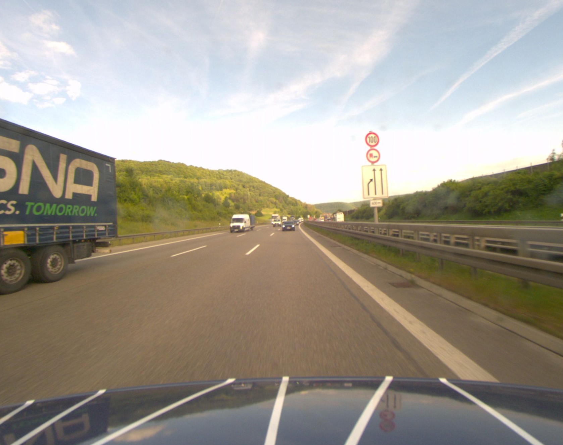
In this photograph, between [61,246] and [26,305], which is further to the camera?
[61,246]

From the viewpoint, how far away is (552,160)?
35.7 metres

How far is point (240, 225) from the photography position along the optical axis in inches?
1659

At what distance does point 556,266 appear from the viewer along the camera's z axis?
5.47 m

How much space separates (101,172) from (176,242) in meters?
15.2

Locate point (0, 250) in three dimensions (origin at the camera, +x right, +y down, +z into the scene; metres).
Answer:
(-6.20, 0.63, 6.88)

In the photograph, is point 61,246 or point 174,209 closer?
point 61,246

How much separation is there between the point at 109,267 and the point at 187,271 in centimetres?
397

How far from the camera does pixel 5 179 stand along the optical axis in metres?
7.08

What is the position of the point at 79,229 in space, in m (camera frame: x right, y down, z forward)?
(-6.16, 0.21, 9.46)

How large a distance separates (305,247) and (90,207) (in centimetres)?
1112

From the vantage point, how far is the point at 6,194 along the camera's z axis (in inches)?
279

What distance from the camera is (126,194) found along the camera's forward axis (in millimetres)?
47719

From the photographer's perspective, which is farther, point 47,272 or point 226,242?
point 226,242

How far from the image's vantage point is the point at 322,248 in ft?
54.9

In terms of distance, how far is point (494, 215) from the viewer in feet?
122

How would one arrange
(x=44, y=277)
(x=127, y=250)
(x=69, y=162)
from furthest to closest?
(x=127, y=250), (x=69, y=162), (x=44, y=277)

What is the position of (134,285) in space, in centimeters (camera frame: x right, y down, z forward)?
(-397, 171, 837)

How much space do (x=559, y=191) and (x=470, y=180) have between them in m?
20.5

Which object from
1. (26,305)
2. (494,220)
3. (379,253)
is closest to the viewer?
(26,305)

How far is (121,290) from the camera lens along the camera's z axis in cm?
792

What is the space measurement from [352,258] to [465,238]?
648cm

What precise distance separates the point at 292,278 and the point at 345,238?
11.8m
